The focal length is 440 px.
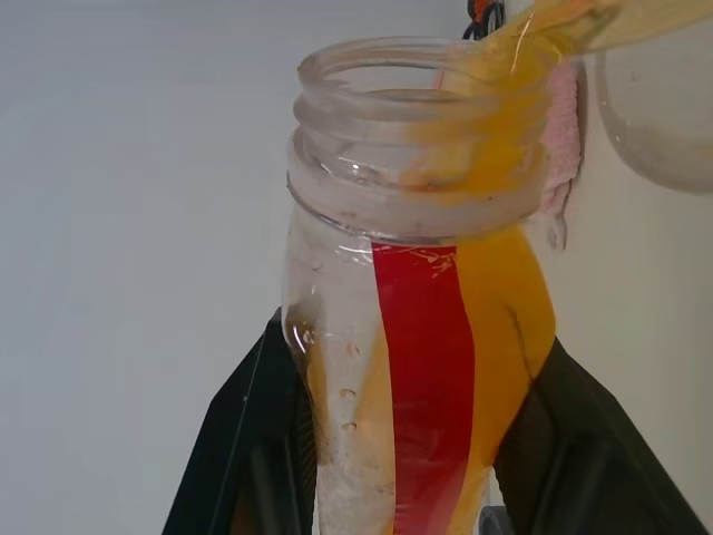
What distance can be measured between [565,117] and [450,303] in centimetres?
34.1

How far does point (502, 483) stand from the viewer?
75mm

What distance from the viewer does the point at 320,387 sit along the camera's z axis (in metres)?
0.07

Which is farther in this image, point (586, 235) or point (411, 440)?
point (586, 235)

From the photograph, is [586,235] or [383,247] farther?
[586,235]

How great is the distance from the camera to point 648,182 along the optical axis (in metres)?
0.28

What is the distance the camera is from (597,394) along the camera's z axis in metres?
0.06

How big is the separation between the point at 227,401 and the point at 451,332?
0.04 metres

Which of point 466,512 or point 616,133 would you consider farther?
point 616,133

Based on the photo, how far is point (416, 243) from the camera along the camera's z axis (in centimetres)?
6.5

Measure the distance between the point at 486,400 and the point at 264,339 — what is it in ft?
0.12

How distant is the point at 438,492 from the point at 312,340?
0.03 m

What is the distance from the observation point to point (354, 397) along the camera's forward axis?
0.221ft

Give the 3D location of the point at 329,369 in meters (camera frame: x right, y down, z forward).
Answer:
(-0.004, 0.015, 0.068)

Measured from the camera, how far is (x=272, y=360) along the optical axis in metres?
0.07

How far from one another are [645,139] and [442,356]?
294 mm

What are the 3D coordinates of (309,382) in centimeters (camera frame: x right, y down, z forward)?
(-0.8, 1.8, 7.0)

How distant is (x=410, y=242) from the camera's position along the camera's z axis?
0.07 metres

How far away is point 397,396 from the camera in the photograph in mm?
65

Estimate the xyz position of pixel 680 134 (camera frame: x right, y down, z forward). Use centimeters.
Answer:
(18.7, -7.9, 25.3)
